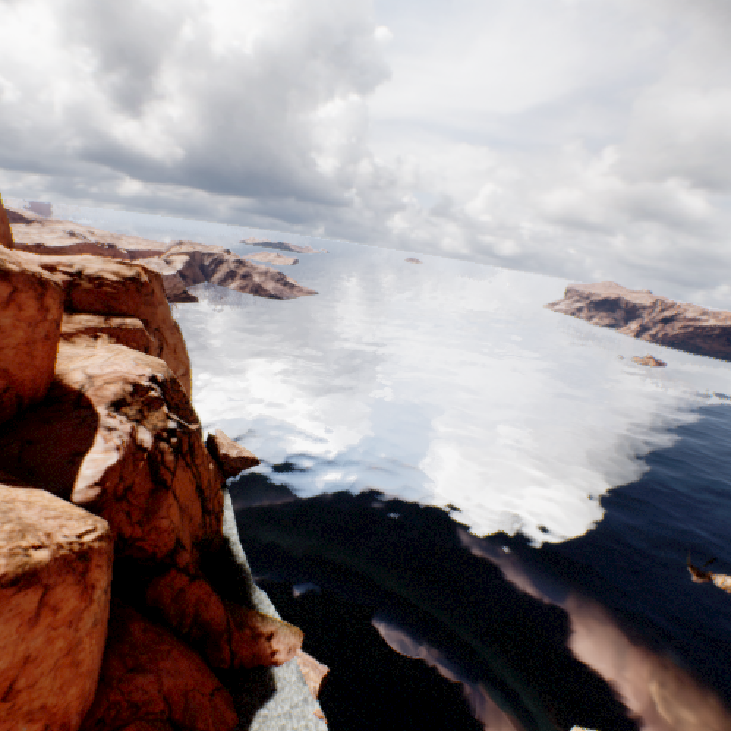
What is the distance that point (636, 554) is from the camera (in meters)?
48.7

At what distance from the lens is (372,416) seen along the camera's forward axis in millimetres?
70064

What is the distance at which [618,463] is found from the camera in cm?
6972

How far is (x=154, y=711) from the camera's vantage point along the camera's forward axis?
20040 millimetres

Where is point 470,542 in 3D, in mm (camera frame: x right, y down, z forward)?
(9859, 17107, 45314)

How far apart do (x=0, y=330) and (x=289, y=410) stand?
4524 cm

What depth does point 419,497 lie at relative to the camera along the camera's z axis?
51208 millimetres

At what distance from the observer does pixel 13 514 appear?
1679 centimetres

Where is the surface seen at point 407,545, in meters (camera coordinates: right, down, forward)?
(3.71, 16.70, 43.03)

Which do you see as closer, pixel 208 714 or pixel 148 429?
pixel 208 714

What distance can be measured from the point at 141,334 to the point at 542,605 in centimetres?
4215

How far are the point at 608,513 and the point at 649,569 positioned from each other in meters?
9.14

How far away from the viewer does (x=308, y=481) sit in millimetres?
50117

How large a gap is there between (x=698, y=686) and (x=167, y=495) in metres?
38.9

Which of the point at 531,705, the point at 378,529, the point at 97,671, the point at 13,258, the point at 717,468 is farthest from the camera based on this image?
the point at 717,468

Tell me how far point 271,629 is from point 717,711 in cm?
3038

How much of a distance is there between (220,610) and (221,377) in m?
50.7

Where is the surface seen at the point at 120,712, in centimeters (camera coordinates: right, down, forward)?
(-1075, 1527, 1923)

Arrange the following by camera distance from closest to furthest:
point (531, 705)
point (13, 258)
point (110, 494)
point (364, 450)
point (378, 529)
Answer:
point (110, 494), point (13, 258), point (531, 705), point (378, 529), point (364, 450)

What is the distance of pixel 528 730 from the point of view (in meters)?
28.6

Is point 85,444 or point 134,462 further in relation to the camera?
point 134,462

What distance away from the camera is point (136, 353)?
33043mm
